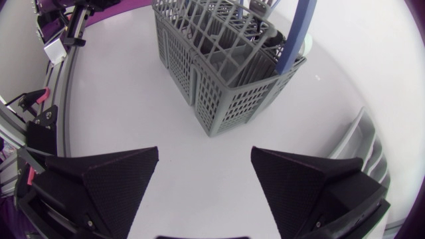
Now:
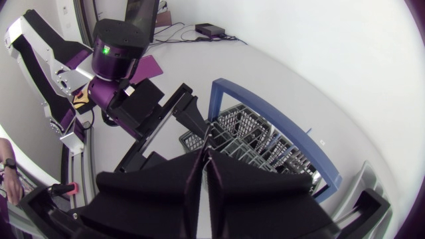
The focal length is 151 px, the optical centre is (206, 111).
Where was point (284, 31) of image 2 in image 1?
out of view
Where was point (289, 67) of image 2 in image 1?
[285, 17]
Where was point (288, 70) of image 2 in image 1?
[284, 19]
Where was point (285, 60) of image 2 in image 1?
[282, 10]
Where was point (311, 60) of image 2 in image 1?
hidden
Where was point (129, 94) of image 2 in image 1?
out of view
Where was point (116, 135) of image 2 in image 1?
[101, 46]
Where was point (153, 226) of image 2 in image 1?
on the gripper
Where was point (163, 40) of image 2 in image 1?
out of view
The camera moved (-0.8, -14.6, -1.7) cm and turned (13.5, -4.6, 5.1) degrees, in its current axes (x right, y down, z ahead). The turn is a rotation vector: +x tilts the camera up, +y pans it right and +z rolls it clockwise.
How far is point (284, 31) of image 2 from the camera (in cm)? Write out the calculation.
Same point in image 1: out of view, so can't triangulate
Estimated depth ≈ 60.4 cm
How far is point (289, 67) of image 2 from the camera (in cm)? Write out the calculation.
Same point in image 1: (285, 17)
Lens distortion: too large to triangulate
Estimated depth ≈ 67.5 cm
